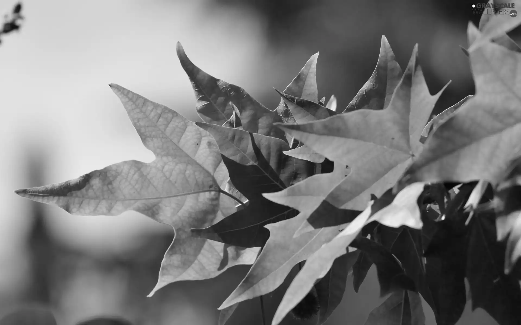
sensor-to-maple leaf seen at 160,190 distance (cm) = 28.7
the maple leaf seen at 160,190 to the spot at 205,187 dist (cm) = 2.1
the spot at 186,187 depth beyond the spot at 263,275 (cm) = 4.2
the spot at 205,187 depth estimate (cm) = 29.3
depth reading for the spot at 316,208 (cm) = 23.8
